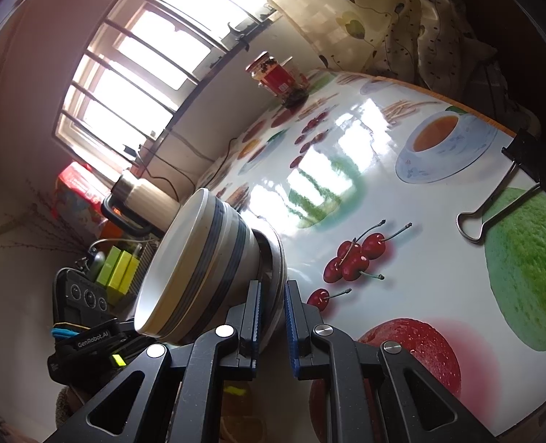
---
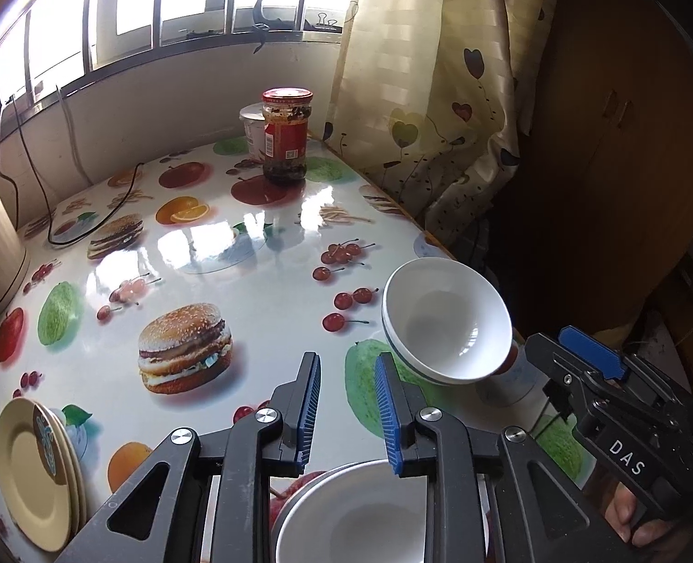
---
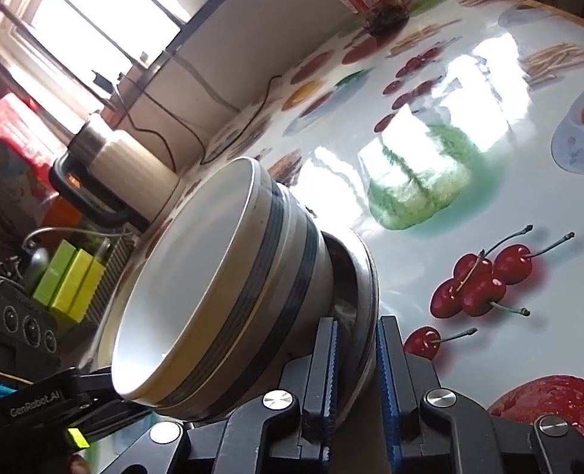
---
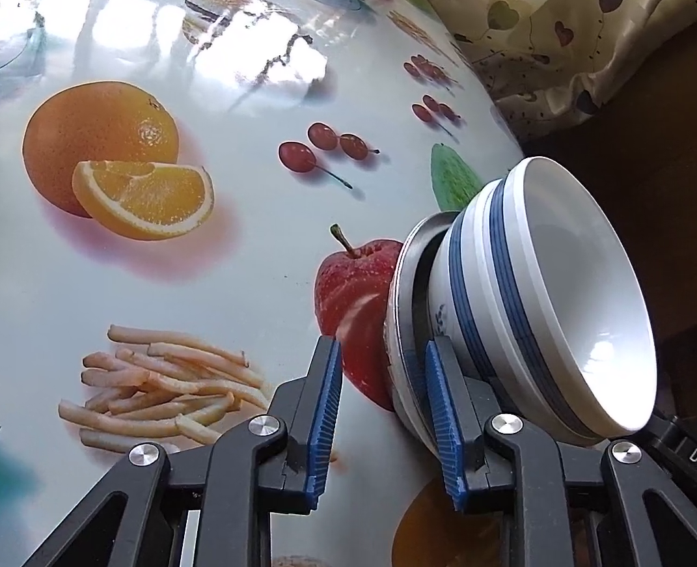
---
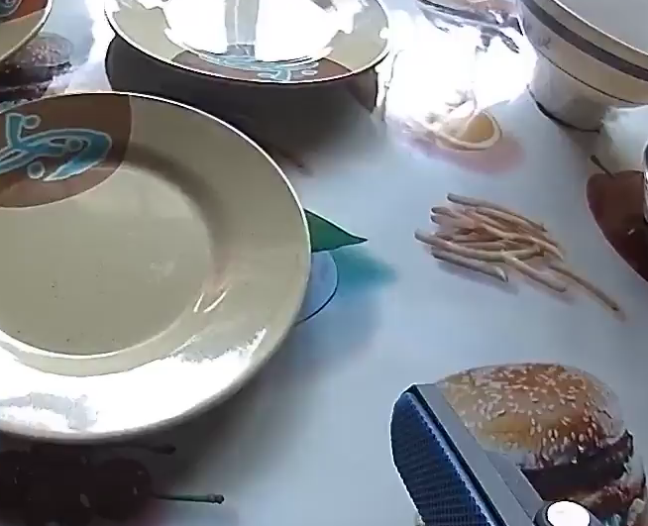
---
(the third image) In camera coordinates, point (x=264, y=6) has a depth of 610 millimeters.
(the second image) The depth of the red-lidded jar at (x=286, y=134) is 322 millimeters.
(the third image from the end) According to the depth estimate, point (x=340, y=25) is 619 millimeters from the camera.
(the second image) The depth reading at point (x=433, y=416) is 74 millimeters.
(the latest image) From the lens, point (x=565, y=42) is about 260 millimeters away.
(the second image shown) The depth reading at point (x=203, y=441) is 63 millimeters.
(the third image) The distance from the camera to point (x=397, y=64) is 326 millimeters.
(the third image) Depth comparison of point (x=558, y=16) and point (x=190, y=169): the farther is point (x=190, y=169).
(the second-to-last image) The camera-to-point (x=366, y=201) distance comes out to 200 millimeters.
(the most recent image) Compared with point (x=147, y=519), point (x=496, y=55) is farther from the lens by 193 millimeters.
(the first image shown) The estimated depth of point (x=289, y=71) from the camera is 433 millimeters.
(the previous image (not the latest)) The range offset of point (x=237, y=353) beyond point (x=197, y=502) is 64 millimeters.
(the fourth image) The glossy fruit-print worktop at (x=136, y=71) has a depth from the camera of 140 millimeters.
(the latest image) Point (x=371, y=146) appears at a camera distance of 265 millimeters.
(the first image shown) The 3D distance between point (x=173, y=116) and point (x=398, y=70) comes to 688 millimeters.
